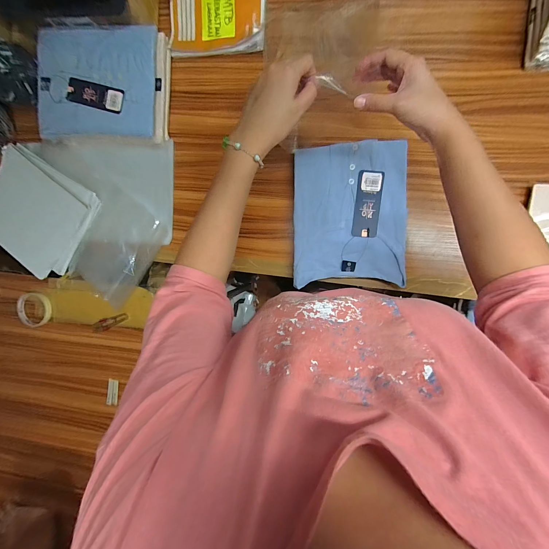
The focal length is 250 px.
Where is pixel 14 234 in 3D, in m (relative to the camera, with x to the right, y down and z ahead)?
(-0.609, -0.094, 0.590)

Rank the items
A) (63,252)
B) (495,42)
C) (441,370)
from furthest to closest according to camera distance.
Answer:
(63,252)
(495,42)
(441,370)

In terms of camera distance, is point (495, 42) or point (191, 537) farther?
point (495, 42)

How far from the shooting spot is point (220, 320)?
0.976ft

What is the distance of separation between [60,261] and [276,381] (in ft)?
2.163

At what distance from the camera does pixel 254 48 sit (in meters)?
0.515

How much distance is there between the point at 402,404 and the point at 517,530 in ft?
0.233

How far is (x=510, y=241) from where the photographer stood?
284 mm

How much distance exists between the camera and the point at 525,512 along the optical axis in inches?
4.79

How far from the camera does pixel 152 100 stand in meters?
0.507

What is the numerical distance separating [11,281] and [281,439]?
2.721ft

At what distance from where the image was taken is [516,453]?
0.143 meters

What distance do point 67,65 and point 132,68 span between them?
0.142 m

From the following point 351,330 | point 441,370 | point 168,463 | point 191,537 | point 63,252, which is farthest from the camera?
point 63,252

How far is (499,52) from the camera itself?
18.32 inches

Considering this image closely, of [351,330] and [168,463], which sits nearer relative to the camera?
[168,463]

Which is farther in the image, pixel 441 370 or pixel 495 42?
pixel 495 42

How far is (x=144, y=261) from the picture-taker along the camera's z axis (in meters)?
0.568

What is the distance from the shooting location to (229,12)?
0.517 metres

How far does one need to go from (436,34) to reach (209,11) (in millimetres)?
456

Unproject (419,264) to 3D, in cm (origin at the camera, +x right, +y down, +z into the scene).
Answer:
(29.4, -2.0, 50.9)

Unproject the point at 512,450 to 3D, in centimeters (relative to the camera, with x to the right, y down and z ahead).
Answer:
(13.6, 10.1, 14.4)

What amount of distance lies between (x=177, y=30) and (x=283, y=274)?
56.9 cm
